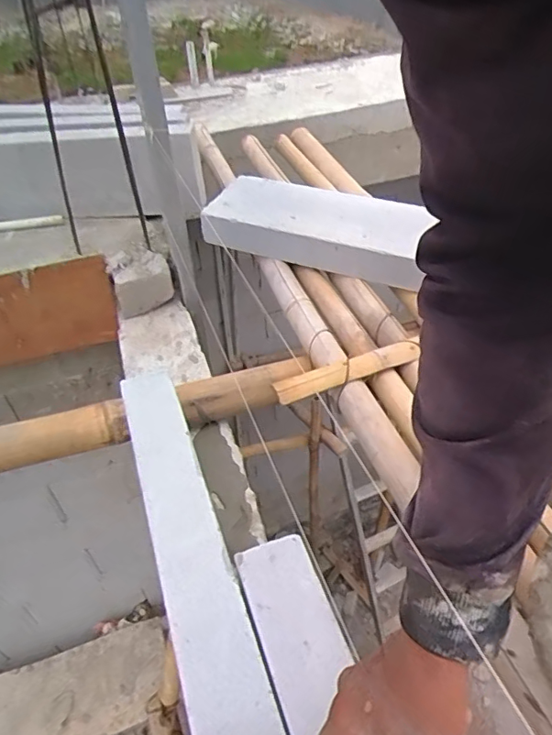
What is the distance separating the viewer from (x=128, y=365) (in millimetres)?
1089

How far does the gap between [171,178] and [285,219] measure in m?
0.261

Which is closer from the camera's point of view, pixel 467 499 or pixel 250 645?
pixel 467 499

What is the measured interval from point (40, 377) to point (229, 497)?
709 millimetres

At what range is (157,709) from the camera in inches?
63.05

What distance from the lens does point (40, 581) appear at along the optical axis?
1.858 meters

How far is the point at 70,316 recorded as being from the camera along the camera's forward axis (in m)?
1.254

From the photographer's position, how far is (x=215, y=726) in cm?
43.7

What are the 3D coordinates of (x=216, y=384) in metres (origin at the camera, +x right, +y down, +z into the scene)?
(-0.105, 0.030, 0.932)

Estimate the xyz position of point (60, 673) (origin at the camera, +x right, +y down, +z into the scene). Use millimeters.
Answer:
(-788, 1116, 1907)

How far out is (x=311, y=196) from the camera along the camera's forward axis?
1.161 m

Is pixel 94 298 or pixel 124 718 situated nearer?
pixel 94 298

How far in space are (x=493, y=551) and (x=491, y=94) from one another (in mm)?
243

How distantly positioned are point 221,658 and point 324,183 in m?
1.295

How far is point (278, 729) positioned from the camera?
1.434 ft

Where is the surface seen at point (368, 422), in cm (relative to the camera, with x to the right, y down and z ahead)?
(13.9, 8.4, 78.7)

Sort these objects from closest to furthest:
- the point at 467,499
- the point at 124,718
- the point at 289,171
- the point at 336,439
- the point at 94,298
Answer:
the point at 467,499, the point at 94,298, the point at 289,171, the point at 124,718, the point at 336,439

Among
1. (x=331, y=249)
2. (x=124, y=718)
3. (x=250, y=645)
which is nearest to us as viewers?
(x=250, y=645)

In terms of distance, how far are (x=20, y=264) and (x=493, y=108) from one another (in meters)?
1.165

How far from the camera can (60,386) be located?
4.413 feet

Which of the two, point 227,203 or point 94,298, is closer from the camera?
point 227,203

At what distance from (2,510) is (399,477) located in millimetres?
1334

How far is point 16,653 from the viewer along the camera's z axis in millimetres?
1963
